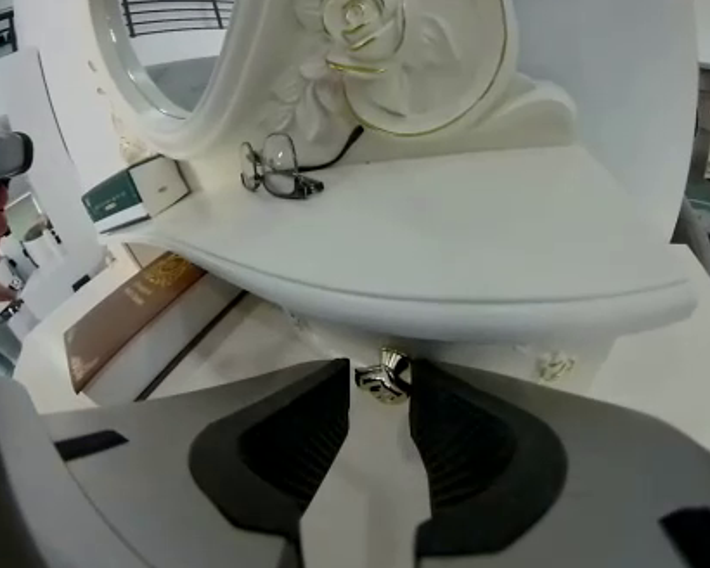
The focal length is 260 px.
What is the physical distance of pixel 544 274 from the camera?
0.058m

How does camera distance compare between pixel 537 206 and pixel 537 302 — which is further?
pixel 537 206

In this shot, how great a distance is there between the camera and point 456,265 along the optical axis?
7.2 cm

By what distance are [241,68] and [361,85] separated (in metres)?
0.113

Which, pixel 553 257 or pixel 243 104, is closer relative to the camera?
pixel 553 257

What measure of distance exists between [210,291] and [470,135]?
0.813 feet

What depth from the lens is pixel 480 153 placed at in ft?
0.459

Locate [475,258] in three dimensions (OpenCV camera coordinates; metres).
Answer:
(0.035, -0.006, 0.071)

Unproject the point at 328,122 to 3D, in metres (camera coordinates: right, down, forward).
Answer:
(-0.024, -0.125, 0.179)

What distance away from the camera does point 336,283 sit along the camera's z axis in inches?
3.25

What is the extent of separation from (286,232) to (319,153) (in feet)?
0.378

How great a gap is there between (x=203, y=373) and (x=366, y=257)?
7.31 inches

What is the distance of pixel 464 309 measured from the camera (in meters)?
0.061

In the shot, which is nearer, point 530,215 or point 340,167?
point 530,215

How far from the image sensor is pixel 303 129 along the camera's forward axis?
0.194m

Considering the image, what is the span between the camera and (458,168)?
12.9 centimetres

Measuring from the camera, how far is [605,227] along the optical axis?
0.199ft
